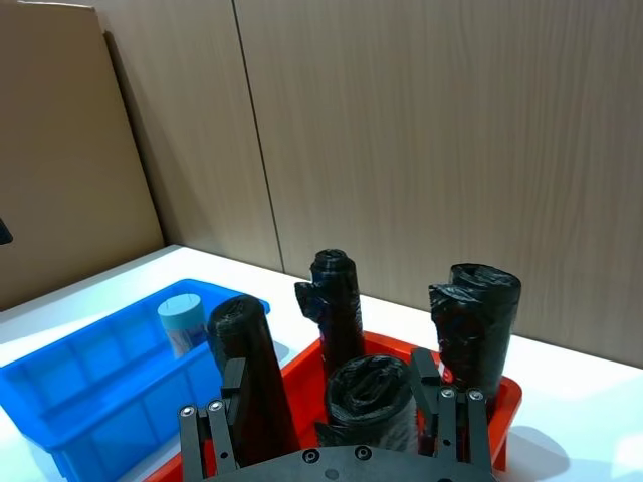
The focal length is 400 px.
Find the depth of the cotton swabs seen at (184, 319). Approximately 0.444 meters.
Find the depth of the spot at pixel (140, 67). Approximately 0.780 meters.
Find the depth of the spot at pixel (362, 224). Approximately 0.556 meters.
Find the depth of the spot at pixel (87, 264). Approximately 0.842 meters.
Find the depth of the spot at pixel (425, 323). Approximately 0.513 meters.
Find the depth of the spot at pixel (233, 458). Approximately 0.119 meters.
